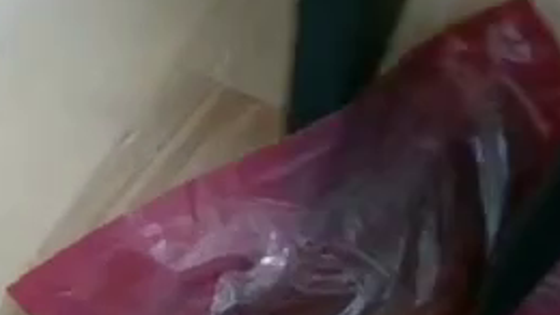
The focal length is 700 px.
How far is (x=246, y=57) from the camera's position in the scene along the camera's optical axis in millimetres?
141

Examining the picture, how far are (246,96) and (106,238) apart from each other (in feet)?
0.13

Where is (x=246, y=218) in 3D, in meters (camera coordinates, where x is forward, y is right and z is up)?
(0.120, -0.006, -0.011)

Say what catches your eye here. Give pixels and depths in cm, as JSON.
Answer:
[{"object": "red candy", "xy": [373, 262], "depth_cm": 11.8}]

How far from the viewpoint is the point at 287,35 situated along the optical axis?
5.70 inches

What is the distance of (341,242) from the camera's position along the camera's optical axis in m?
0.12

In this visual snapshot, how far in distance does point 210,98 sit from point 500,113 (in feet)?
0.17

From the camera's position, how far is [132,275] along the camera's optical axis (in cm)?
11.4

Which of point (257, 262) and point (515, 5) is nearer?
point (257, 262)

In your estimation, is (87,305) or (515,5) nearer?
(87,305)

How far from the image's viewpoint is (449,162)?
0.13 metres

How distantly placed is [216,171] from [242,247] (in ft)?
0.05

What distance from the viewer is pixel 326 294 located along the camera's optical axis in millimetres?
115

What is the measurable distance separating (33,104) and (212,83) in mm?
35

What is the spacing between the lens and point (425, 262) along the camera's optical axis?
119 millimetres

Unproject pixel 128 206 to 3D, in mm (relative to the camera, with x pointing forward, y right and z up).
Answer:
(122, -27, -9)

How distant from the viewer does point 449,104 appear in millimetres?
134

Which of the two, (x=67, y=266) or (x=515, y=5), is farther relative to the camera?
(x=515, y=5)
